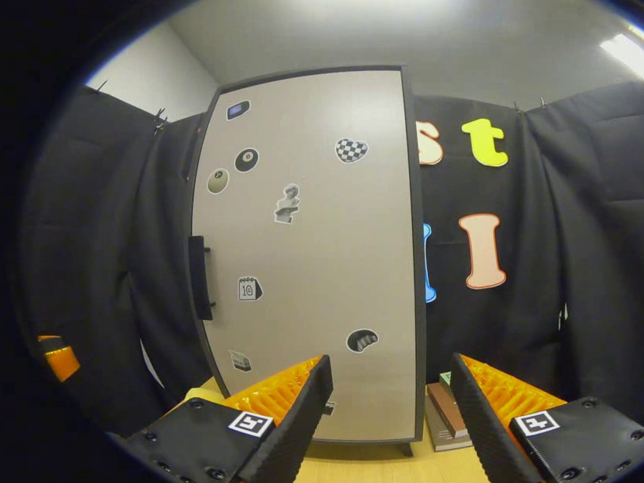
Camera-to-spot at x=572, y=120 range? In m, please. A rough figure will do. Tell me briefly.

Looks like 0.43 meters.

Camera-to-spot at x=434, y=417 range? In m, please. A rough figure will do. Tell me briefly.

Looks like 0.50 meters.

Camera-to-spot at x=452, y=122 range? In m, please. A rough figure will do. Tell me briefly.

Looks like 0.90 meters.

